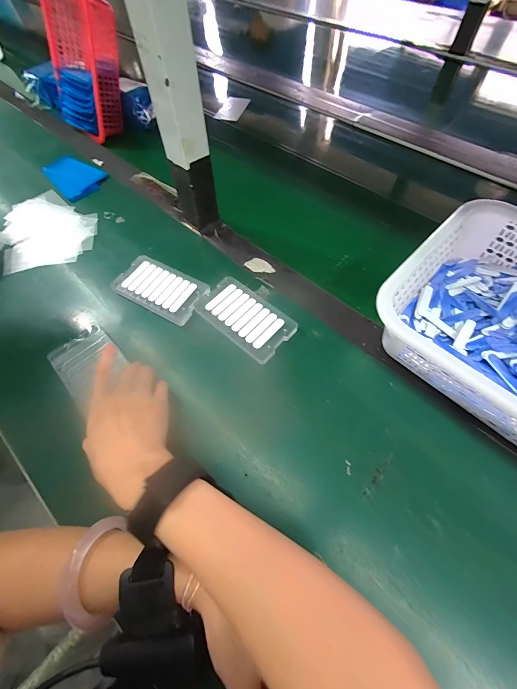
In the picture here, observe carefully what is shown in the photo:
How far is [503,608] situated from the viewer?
23.7 cm

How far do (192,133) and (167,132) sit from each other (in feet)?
0.100

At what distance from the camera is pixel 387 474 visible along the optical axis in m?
0.280

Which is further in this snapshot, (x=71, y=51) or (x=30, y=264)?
(x=71, y=51)

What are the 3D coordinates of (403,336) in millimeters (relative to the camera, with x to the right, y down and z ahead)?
(145, -8, 285)

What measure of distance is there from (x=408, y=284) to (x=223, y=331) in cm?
21.6

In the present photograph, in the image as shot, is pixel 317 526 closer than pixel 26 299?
Yes

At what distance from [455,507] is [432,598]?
8.3 centimetres

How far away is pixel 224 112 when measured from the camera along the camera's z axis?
2.119 feet

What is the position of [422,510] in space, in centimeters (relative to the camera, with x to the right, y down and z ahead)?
(15.2, 15.5, 26.7)

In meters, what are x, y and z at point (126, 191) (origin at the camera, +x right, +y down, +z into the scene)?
(-0.238, -0.275, 0.516)

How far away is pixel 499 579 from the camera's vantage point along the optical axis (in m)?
0.248

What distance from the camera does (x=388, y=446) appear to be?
0.293 metres

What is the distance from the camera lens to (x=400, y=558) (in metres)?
0.248

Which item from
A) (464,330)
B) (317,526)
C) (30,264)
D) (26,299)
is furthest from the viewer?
(30,264)

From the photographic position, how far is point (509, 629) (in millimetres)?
229

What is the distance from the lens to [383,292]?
28.9cm

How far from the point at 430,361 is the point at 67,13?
0.830m

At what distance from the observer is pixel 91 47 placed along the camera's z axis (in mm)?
480

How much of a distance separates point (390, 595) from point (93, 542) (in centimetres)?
24.1

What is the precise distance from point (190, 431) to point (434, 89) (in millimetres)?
1160

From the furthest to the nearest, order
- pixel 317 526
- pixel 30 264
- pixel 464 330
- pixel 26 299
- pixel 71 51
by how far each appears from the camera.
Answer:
1. pixel 71 51
2. pixel 30 264
3. pixel 26 299
4. pixel 464 330
5. pixel 317 526

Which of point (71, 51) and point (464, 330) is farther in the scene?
point (71, 51)
